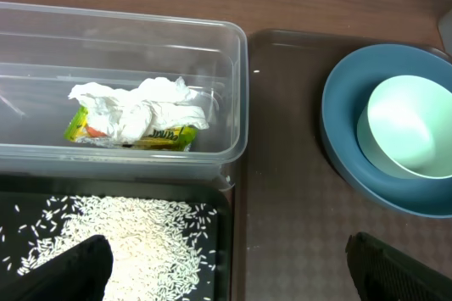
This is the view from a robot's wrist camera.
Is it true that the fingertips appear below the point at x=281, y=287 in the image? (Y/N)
N
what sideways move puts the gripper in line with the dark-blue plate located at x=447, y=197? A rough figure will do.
0.23 metres to the right
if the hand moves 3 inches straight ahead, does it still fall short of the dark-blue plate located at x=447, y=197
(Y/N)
Y
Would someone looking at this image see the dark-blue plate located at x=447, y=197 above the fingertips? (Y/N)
Y
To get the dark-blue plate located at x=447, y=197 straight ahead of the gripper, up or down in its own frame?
down
